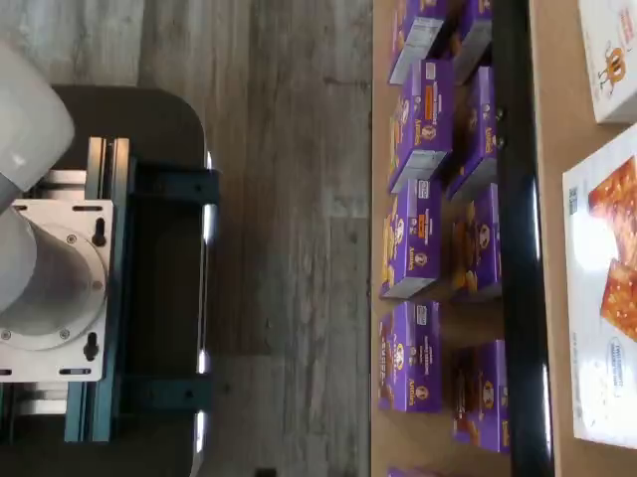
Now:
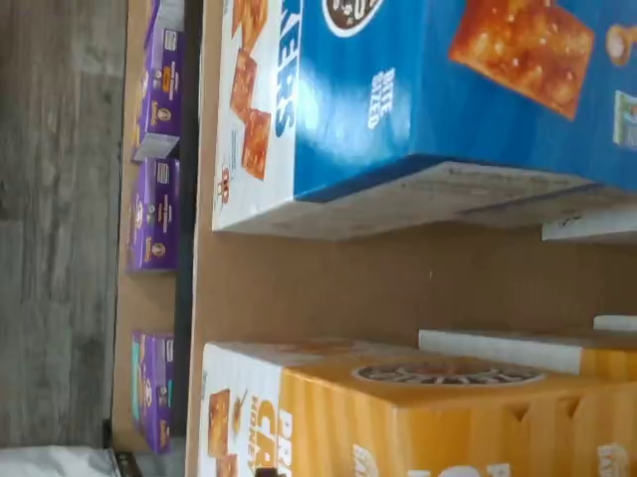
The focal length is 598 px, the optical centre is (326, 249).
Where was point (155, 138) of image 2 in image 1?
[411, 280]
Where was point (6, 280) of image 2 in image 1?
[271, 413]
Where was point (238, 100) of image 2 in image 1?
[620, 315]
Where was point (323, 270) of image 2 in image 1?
out of view
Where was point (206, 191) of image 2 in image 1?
[563, 394]
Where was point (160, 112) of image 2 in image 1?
[417, 257]
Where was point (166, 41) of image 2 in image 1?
[420, 189]
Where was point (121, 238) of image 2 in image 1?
[372, 372]
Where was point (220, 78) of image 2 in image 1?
[570, 276]
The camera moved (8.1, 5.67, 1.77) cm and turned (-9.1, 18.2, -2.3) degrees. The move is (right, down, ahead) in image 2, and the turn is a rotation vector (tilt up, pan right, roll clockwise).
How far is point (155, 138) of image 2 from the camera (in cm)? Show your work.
Match in image 1: (411, 280)
Lens distortion: small
Without the rotation = (411, 280) rotated by (9.1, -18.2, 2.3) degrees = (220, 183)
Disparity in x = 220 − 155 = 65 px
Pixels from centre = 220 − 326 = -106 px
Depth = (focal length × move right − pixels from centre × move ahead) ÷ disparity = (598 × 8.1 − (-106) × 1.77) ÷ 65 = (4843.8 − (-187.62)) ÷ 65 = 5031.42 ÷ 65 = 77.4 cm
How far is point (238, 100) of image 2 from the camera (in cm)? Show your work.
Match in image 1: (620, 315)
Lens distortion: small
Without the rotation = (620, 315) rotated by (9.1, -18.2, 2.3) degrees = (408, 224)
Disparity in x = 408 − 238 = 170 px
Pixels from centre = 408 − 326 = 82 px
Depth = (focal length × move right − pixels from centre × move ahead) ÷ disparity = (598 × 8.1 − 82 × 1.77) ÷ 170 = (4843.8 − 145.14) ÷ 170 = 4698.66 ÷ 170 = 27.6 cm
